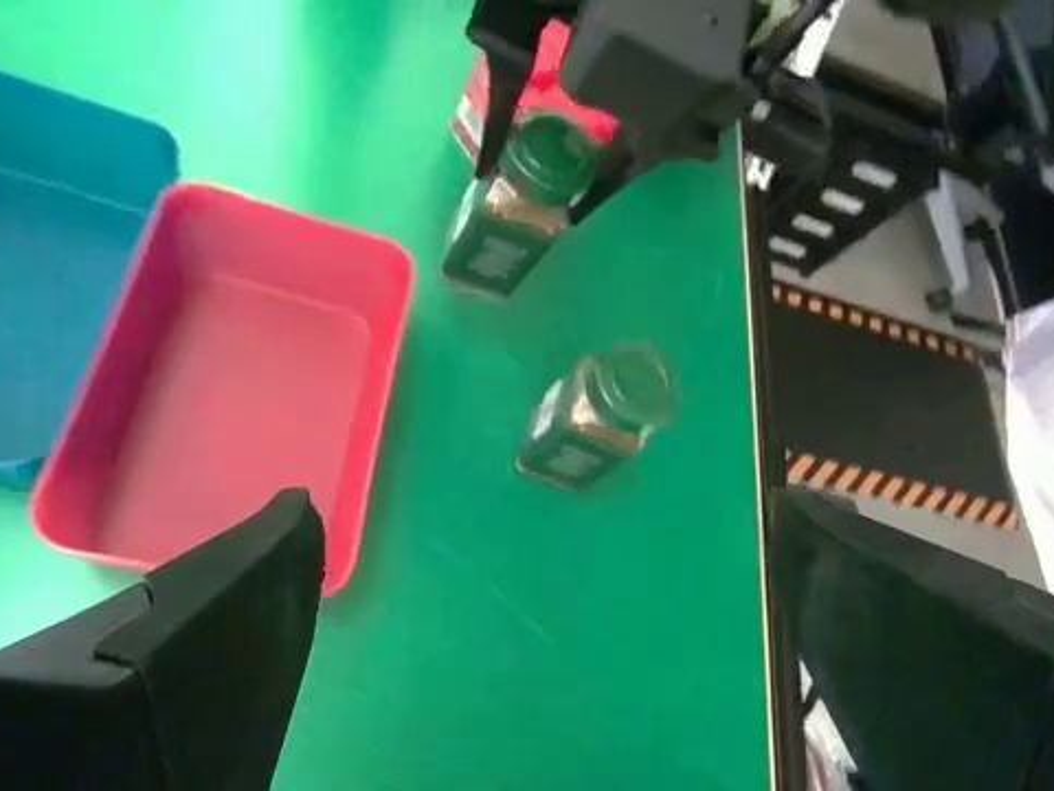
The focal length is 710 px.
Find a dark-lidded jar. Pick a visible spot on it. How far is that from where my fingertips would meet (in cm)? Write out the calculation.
Where the fingertips would meet: pixel (544, 528), depth ≈ 11.0 cm
Dark-lidded jar: pixel (512, 216), depth ≈ 32.1 cm
Forward = object depth - fingertip depth = 32.1 - 11.0 = 21.1 cm
Right of the fingertips ≈ 0.5 cm
Down from the fingertips ≈ -10.4 cm
Distance = sqrt(forward^2 + right^2 + down^2) = sqrt(21.1^2 + 0.5^2 + (-10.4)^2) = 23.5 cm
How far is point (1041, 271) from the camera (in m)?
2.008
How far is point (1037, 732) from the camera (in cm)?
6.0
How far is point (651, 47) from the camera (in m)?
0.204
